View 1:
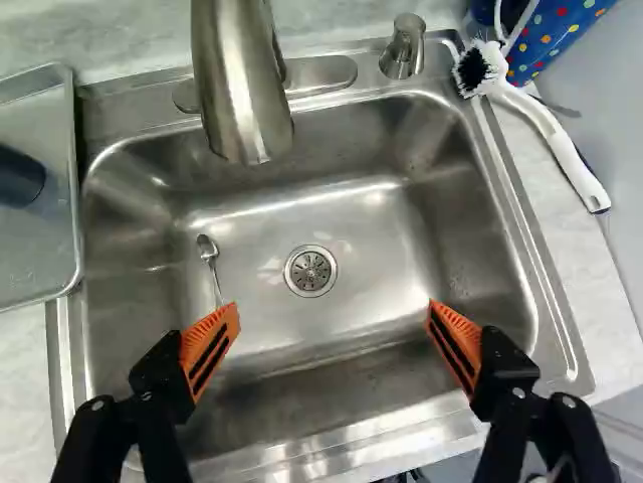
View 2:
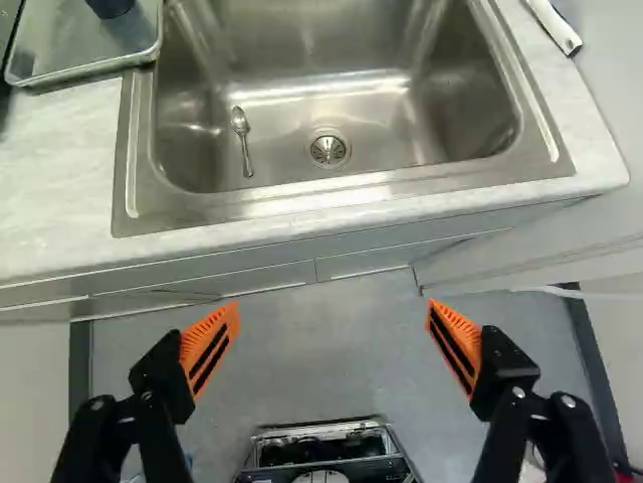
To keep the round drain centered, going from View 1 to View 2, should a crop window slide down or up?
up

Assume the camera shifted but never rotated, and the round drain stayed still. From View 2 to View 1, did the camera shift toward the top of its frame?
yes

